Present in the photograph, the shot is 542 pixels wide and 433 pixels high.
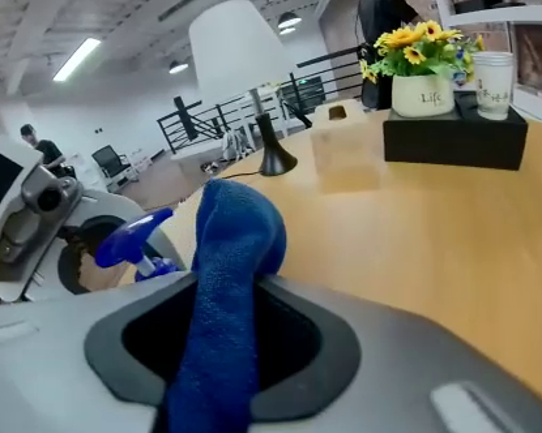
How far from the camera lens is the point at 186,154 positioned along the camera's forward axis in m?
3.205

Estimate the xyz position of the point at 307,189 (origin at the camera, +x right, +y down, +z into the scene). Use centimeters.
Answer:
(6.8, -4.8, 36.6)

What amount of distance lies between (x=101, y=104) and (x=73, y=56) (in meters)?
1.828

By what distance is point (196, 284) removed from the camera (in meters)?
0.087

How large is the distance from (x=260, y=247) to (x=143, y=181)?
3.745 metres

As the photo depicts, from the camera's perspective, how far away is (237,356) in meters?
0.080

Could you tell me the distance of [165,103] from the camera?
12.966ft

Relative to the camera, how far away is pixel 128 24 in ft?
5.549

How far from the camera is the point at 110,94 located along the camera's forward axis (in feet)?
9.322

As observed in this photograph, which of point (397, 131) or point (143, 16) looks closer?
point (397, 131)

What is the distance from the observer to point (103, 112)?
2.801 m

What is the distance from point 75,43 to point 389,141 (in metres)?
4.197

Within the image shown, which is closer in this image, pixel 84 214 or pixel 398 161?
pixel 84 214

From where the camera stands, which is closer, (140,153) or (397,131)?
(397,131)

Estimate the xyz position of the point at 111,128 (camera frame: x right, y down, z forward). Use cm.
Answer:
(-335.4, -178.1, 303.5)

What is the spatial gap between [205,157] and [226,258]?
3.234 m

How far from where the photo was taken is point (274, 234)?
4.35 inches

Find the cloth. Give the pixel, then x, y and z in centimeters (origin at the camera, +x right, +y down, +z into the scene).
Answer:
(229, 240), at (-2.0, 1.2, 9.7)
